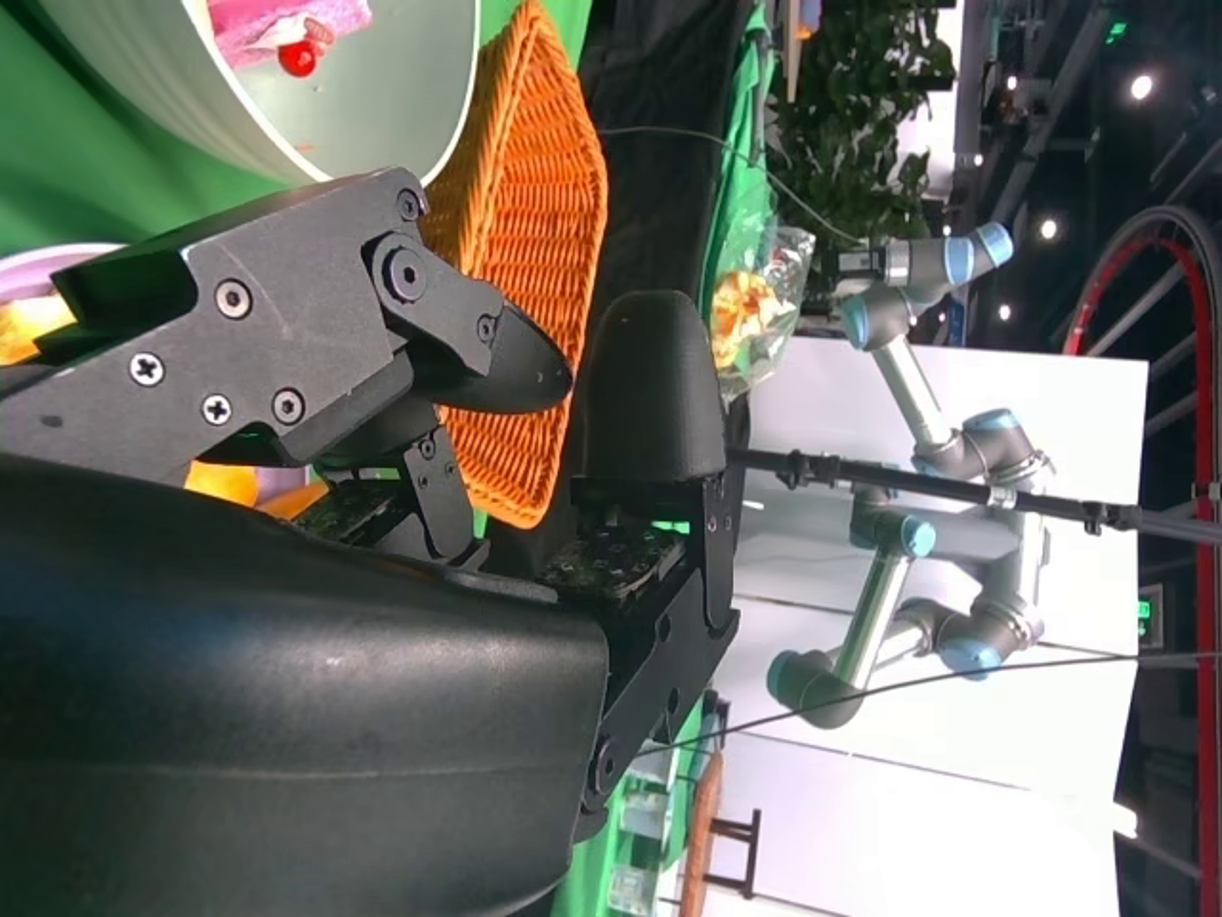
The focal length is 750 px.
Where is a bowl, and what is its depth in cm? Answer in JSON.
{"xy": [384, 100], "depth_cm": 30.8}
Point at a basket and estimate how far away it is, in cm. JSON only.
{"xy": [516, 218], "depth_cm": 56.5}
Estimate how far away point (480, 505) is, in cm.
42.0
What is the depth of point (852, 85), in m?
3.927
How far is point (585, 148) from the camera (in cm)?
54.2
